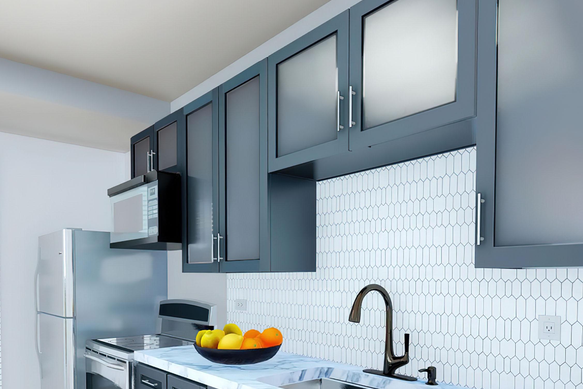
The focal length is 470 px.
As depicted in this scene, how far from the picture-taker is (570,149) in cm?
113

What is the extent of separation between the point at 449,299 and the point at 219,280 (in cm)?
175

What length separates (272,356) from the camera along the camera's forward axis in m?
2.13

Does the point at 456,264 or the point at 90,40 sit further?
the point at 90,40

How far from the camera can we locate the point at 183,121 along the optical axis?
2890mm

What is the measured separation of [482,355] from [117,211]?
245cm

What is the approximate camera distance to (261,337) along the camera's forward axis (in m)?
2.12

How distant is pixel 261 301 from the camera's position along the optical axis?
2.71m

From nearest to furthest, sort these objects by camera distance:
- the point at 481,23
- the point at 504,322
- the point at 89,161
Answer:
the point at 481,23 < the point at 504,322 < the point at 89,161

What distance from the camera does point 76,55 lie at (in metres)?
2.92

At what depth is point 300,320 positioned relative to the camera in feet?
7.93

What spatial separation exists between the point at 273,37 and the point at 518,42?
1.77 meters

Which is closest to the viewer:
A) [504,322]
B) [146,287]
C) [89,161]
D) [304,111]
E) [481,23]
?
[481,23]

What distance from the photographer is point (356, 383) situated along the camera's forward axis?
1.91m

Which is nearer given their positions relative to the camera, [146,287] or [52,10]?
[52,10]

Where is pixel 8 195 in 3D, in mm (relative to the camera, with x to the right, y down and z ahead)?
(-2267, 10, 3829)

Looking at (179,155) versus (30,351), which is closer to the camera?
(179,155)

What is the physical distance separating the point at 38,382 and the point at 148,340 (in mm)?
1370

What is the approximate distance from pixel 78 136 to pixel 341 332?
9.56 feet

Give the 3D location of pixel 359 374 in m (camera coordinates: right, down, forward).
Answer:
(0.27, 0.73, 1.92)

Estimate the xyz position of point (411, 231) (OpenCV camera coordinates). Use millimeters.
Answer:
(485, 149, 1904)

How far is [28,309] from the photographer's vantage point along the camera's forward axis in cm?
384

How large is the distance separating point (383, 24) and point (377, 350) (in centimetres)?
130
